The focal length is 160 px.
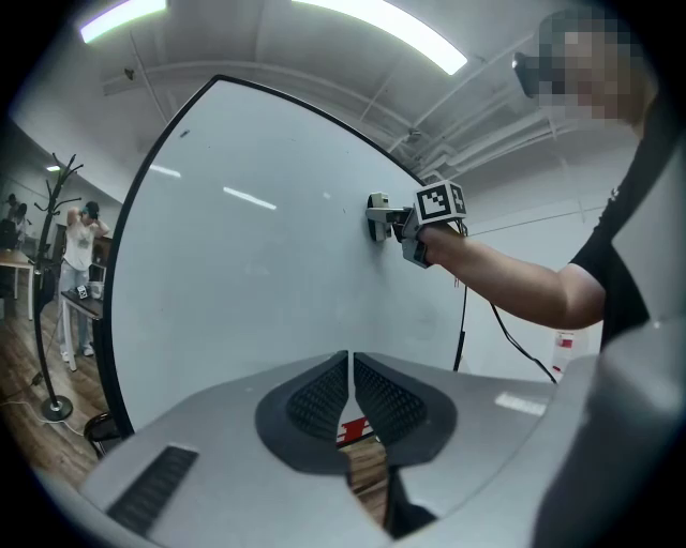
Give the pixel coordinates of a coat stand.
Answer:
[40,278]

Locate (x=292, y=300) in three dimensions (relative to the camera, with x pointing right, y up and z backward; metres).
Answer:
(-0.100, -0.051, -0.292)

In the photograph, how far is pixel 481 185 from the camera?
1.64 m

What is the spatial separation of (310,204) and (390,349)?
0.43m

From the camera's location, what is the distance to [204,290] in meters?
0.21

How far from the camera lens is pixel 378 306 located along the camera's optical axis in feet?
1.33

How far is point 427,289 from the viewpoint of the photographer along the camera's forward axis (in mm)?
535

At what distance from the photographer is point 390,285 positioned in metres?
0.43

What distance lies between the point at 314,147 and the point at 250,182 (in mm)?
178

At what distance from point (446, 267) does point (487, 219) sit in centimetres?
209.2

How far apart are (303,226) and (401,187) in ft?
1.20

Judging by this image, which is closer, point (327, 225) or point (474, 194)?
point (327, 225)

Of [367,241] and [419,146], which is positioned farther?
[419,146]

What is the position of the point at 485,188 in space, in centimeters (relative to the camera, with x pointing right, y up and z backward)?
(183.3, 111.1, -159.8)

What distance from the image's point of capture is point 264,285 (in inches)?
10.54

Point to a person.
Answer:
(77, 267)

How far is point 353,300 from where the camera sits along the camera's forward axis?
365mm

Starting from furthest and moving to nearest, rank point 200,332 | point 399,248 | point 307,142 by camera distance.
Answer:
point 399,248 > point 307,142 > point 200,332

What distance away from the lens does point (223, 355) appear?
0.22 m
